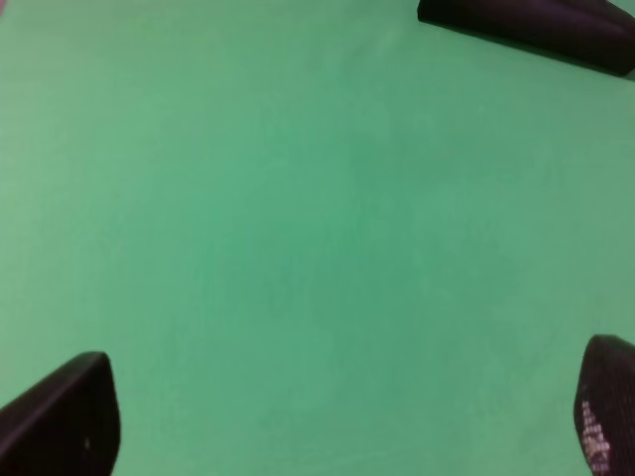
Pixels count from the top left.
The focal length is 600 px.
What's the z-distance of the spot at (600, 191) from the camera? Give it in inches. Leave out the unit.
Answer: 17.2
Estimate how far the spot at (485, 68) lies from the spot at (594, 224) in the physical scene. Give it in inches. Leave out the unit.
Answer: 6.2
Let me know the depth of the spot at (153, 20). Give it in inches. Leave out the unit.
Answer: 20.0
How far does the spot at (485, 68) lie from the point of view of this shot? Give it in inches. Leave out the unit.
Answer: 19.6
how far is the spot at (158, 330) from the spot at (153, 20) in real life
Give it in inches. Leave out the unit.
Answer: 11.0
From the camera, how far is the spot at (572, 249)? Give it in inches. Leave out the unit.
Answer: 16.2
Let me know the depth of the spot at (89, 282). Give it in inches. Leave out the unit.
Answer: 14.9
